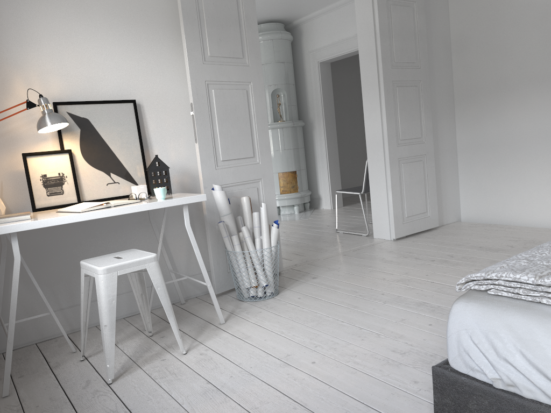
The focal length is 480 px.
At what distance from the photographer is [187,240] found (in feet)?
11.0

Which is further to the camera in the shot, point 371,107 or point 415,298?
point 371,107

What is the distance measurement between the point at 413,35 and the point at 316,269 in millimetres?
2458

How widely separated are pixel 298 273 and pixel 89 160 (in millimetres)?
1758

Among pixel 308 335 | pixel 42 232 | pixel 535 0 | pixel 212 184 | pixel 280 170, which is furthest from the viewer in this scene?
pixel 280 170

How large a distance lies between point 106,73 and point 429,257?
273 cm

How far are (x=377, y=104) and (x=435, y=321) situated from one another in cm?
247

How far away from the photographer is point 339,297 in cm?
307

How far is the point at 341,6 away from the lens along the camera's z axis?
6267mm

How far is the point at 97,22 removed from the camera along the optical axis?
295 centimetres

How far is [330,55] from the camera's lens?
6.59m

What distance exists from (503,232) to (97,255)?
353 cm

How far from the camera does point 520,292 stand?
4.12ft

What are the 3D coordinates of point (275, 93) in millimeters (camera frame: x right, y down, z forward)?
(4, -1600, 6875)

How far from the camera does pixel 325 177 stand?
7.07 metres

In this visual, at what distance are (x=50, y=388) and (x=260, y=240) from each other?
5.04 ft

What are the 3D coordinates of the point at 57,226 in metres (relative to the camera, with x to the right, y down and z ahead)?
(-1.31, 0.13, 2.87)

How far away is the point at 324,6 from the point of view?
640 cm

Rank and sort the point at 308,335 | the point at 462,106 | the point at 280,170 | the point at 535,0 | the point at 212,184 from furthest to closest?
the point at 280,170 → the point at 462,106 → the point at 535,0 → the point at 212,184 → the point at 308,335

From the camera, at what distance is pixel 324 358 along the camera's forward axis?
222 centimetres

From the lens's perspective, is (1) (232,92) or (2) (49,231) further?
(1) (232,92)

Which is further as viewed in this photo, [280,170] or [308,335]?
[280,170]

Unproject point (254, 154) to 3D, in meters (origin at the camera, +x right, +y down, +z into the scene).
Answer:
(-0.16, -0.38, 3.56)
